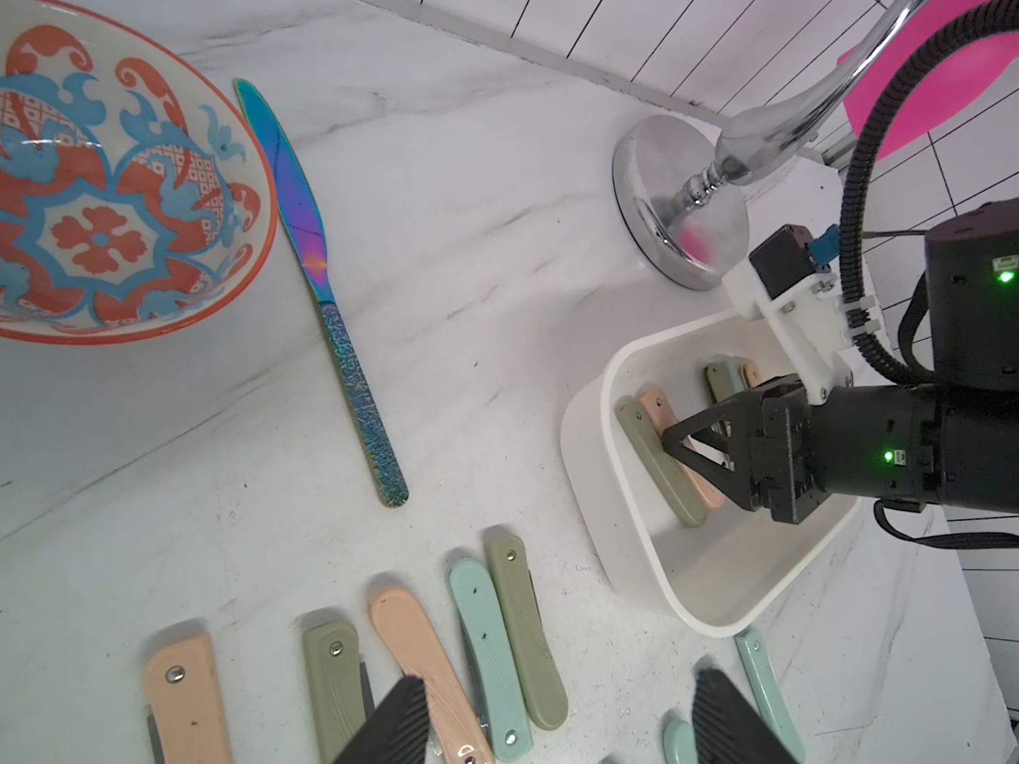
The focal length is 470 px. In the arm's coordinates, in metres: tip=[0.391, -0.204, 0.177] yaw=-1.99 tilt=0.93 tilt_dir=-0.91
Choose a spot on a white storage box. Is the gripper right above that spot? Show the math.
White storage box: pixel (583, 438)
Going straight down, the gripper lands at: (362, 631)
Error right in the image ~ 0.100 m
Error up in the image ~ 0.094 m
Image right, in the arm's axes = (cos(yaw), sin(yaw)) = (cos(-1.99), sin(-1.99)) = (-0.407, -0.913)
Image up, in the arm's axes = (-sin(yaw), cos(yaw)) = (0.913, -0.407)
Move = error right * image right + error up * image up = 0.100 * (-0.407, -0.913) + 0.094 * (0.913, -0.407) = (0.045, -0.130) m
Goal = tip + move = (0.391, -0.204) + (0.045, -0.130) = (0.436, -0.334) m
Length of the move = sqrt(0.045**2 + (-0.130)**2) = 0.138 m
Lined up (within 0.02 m)? 0.138 >= 0.02, so no
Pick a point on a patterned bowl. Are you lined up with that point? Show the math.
Patterned bowl: pixel (42, 175)
Going straight down, the gripper lands at: (362, 631)
Error right in the image ~ -0.145 m
Error up in the image ~ 0.166 m
Image right, in the arm's axes = (cos(yaw), sin(yaw)) = (cos(-1.99), sin(-1.99)) = (-0.407, -0.913)
Image up, in the arm's axes = (-sin(yaw), cos(yaw)) = (0.913, -0.407)
Move = error right * image right + error up * image up = -0.145 * (-0.407, -0.913) + 0.166 * (0.913, -0.407) = (0.211, 0.065) m
Goal = tip + move = (0.391, -0.204) + (0.211, 0.065) = (0.602, -0.139) m
Length of the move = sqrt(0.211**2 + 0.065**2) = 0.221 m
Lined up (within 0.02 m)? 0.221 >= 0.02, so no
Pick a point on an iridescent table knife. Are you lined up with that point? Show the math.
Iridescent table knife: pixel (319, 277)
Going straight down, the gripper lands at: (362, 631)
Error right in the image ~ -0.042 m
Error up in the image ~ 0.163 m
Image right, in the arm's axes = (cos(yaw), sin(yaw)) = (cos(-1.99), sin(-1.99)) = (-0.407, -0.913)
Image up, in the arm's axes = (-sin(yaw), cos(yaw)) = (0.913, -0.407)
Move = error right * image right + error up * image up = -0.042 * (-0.407, -0.913) + 0.163 * (0.913, -0.407) = (0.166, -0.028) m
Goal = tip + move = (0.391, -0.204) + (0.166, -0.028) = (0.557, -0.232) m
Length of the move = sqrt(0.166**2 + (-0.028)**2) = 0.168 m
Lined up (within 0.02 m)? 0.168 >= 0.02, so no
